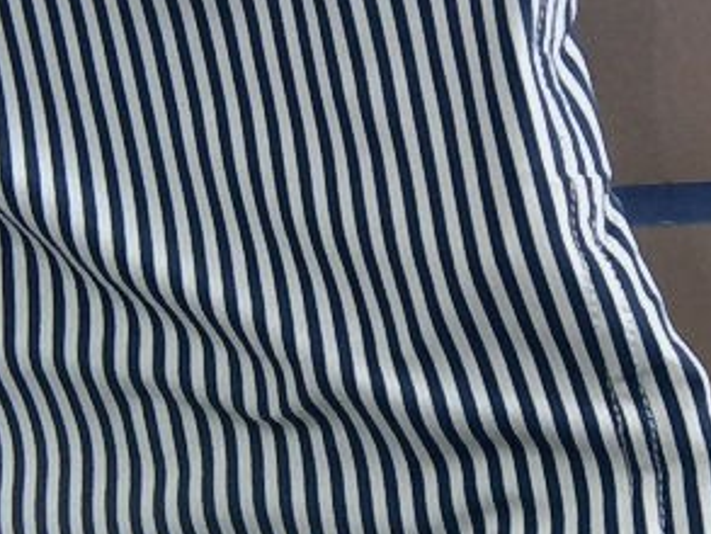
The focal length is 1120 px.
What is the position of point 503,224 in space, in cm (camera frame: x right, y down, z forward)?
(3.4, -1.0, 25.7)

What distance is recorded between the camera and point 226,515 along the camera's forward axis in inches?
10.74

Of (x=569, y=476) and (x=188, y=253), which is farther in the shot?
(x=188, y=253)

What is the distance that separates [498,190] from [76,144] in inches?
4.24

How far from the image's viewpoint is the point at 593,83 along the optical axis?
27.0cm

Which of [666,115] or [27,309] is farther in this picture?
[27,309]

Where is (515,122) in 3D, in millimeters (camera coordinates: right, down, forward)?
(36, -33, 257)

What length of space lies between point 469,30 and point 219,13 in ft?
0.209

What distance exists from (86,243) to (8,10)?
6.6 cm

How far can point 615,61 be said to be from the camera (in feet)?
0.886

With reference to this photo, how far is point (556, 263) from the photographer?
0.834 ft

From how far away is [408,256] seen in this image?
0.867 ft

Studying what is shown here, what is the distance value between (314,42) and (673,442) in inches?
5.03

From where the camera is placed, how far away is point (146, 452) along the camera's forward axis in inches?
11.07

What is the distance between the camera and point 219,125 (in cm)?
28.3

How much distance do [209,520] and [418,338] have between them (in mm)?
69

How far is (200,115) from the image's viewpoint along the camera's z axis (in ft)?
0.934

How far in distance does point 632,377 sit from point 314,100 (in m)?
0.101

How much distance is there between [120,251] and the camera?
0.916ft

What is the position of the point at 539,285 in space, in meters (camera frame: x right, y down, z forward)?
(0.042, 0.004, 0.254)
